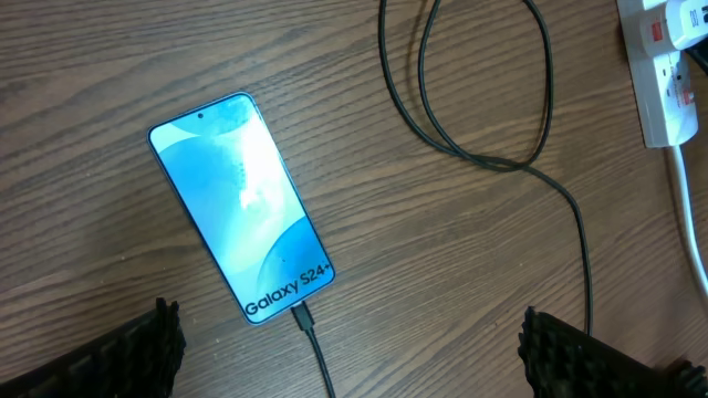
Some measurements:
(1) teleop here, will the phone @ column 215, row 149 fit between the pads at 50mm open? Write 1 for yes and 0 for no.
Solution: 0
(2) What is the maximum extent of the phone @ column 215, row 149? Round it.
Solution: It measures roughly 16cm.
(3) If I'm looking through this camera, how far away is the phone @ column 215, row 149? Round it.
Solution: Looks like 25cm.
